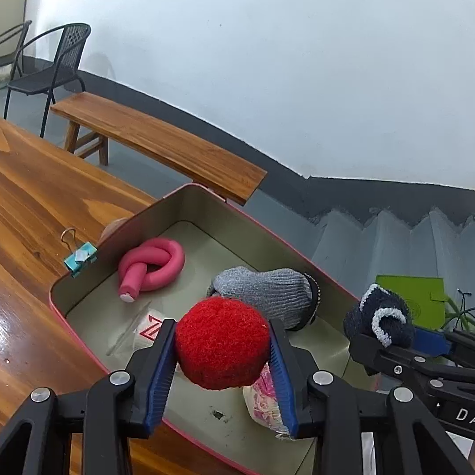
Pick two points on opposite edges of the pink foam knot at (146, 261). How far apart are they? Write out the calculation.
True size: about 4.2 cm
Edges: (139, 245), (158, 289)
Size in pixels = sqrt((158 - 139)^2 + (289 - 245)^2) = 48 px
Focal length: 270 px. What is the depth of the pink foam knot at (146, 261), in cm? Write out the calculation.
Depth = focal length * true size / size in pixels = 270 * 4.2 / 48 = 23.6 cm
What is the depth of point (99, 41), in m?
1.380
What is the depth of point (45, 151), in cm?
31.2
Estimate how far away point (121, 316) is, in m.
0.217
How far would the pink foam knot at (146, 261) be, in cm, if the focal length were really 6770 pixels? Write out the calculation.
Depth = focal length * true size / size in pixels = 6770 * 4.2 / 48 = 592.4 cm
